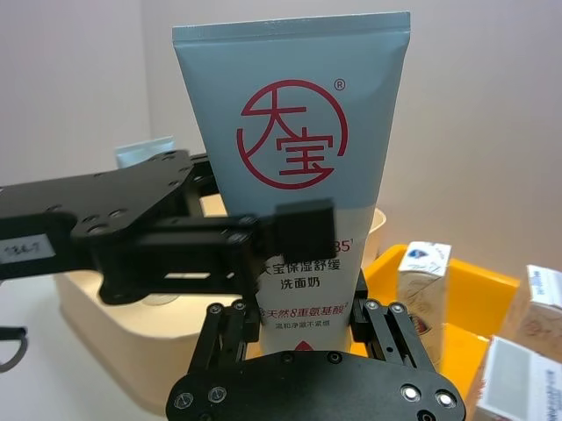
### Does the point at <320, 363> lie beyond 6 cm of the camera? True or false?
true

